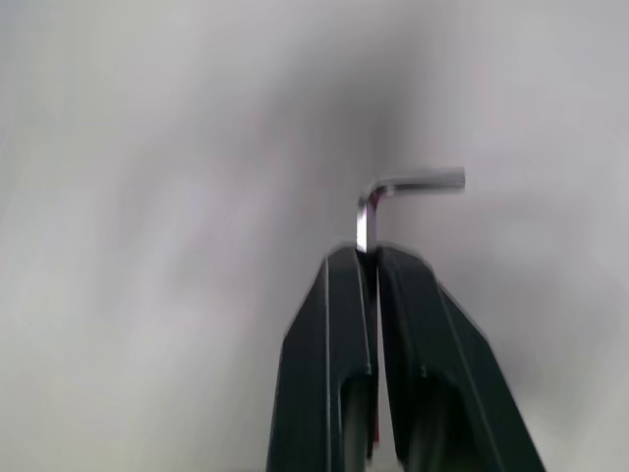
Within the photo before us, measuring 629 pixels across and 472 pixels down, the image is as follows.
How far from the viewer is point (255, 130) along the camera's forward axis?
0.463 feet

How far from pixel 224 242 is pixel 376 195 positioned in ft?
0.188

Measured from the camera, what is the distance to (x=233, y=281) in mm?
126

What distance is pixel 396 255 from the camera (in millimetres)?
82

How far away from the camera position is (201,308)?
0.125 metres

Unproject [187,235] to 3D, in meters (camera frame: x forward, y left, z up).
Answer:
(0.134, 0.043, 0.000)

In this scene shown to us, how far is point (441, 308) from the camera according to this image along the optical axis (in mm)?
67

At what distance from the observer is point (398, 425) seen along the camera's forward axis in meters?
0.067

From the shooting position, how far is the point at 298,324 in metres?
0.067

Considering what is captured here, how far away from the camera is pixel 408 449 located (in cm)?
6.7

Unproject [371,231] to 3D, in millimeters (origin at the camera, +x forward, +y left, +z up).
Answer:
(92, -15, 1)

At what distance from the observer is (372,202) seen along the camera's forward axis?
0.319ft

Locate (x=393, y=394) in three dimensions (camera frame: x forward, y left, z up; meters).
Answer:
(0.069, -0.015, -0.029)
